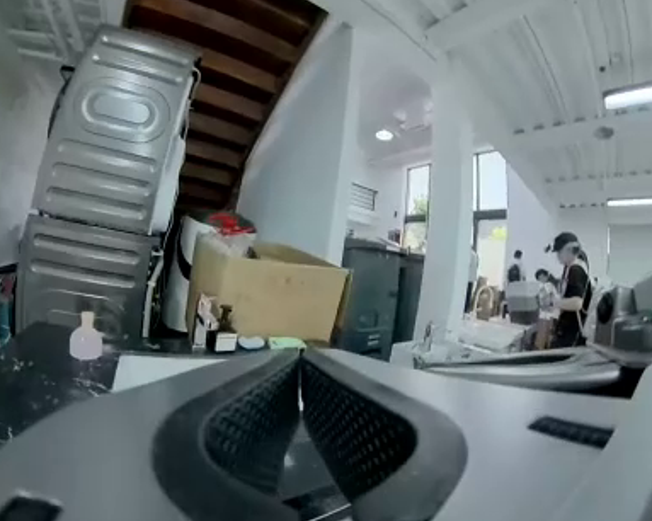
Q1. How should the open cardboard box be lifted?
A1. Support it from underneath, keeping it upright.

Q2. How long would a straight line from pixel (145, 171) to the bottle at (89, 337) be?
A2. 0.64 m

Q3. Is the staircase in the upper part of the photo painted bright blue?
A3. No, the staircase is brown.

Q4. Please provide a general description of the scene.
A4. The photo shows a bright indoor space with white walls, tall windows and a white beamed ceiling, viewed over the dark, textured jaws of a gripper. Two metallic grey appliance-like units are stacked on the left near a brown staircase, and a cardboard box sits near the center. People are visible in the background on the right.

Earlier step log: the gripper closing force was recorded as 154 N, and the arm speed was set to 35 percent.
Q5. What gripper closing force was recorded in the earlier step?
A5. The recorded gripper closing force was 154 N.

